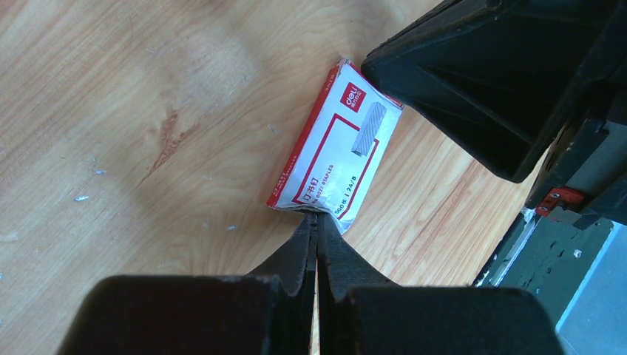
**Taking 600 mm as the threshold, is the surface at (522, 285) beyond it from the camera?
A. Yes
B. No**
B

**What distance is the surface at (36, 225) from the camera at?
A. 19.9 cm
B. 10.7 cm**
B

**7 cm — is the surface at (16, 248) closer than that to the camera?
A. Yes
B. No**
B

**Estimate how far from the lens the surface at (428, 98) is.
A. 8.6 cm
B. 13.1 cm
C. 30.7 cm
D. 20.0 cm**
B

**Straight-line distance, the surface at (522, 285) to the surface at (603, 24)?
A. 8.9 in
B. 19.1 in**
A

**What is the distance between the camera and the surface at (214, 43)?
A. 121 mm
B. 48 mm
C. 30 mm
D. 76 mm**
A

